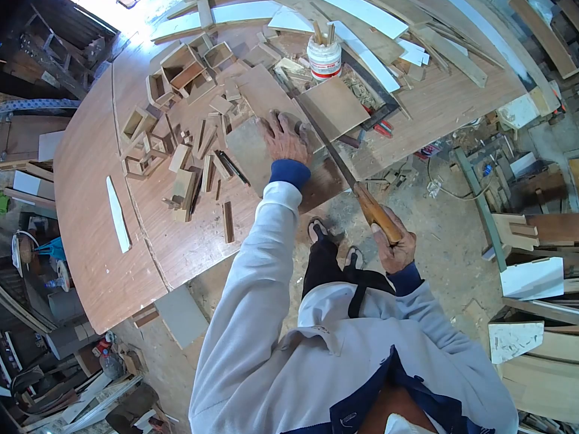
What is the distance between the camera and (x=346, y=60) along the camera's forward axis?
0.489 m

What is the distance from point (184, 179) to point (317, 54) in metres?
0.460

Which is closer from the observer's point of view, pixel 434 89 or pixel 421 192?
pixel 434 89

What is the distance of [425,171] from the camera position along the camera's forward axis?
117.0 cm

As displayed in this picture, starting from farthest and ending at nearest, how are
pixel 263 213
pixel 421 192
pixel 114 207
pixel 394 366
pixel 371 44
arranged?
1. pixel 421 192
2. pixel 114 207
3. pixel 371 44
4. pixel 263 213
5. pixel 394 366

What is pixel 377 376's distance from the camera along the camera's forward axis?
0.175m

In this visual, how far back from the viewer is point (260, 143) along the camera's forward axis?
52.3cm

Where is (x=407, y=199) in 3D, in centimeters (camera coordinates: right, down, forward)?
(68.0, -10.9, 120.8)

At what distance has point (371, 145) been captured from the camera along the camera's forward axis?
0.508m

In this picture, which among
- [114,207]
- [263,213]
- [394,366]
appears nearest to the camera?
[394,366]

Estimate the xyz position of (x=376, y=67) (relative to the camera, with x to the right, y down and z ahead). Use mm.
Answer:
(209, -379, 460)

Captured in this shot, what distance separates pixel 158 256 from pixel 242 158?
1.376ft

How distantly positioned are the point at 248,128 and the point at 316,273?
51.6 centimetres

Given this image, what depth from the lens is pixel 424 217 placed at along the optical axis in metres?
1.198

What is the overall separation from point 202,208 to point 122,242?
38.4cm

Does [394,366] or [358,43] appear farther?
[358,43]

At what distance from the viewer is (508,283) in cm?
103.4

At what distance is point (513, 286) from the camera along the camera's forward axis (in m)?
1.024

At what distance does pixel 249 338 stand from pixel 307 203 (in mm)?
364

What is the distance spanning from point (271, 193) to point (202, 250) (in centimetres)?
30.1

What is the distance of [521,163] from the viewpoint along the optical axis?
89.3cm

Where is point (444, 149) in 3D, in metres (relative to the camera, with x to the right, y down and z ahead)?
(0.943, -0.428, 1.136)
